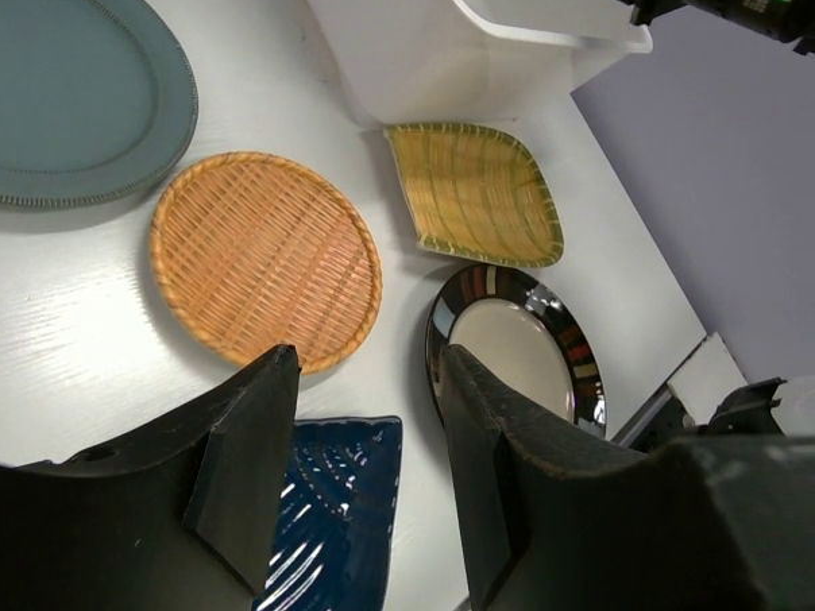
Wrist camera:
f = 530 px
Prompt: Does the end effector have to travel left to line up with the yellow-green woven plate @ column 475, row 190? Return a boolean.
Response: False

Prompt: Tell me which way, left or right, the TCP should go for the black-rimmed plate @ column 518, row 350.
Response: Right.

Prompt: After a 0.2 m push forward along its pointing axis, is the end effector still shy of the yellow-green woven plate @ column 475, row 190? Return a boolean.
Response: True

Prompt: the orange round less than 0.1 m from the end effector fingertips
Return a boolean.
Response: False

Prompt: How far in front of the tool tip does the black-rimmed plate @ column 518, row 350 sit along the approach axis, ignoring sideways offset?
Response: Approximately 0.196 m.

